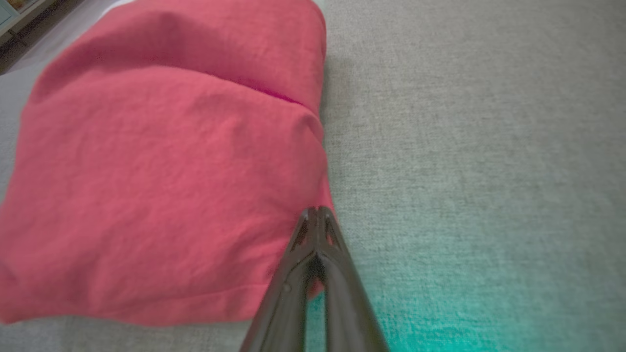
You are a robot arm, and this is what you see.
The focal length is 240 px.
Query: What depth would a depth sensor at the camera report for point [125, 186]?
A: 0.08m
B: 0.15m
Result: A
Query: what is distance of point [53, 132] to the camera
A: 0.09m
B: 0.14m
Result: A
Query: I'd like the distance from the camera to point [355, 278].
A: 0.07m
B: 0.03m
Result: A
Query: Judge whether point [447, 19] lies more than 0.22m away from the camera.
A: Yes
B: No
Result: B
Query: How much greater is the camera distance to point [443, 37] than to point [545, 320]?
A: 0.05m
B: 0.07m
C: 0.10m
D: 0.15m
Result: B
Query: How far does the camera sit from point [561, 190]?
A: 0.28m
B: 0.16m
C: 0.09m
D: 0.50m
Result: C
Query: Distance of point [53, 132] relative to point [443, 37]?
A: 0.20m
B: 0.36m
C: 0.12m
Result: A
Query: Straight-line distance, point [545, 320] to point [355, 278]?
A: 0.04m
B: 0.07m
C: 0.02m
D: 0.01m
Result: B
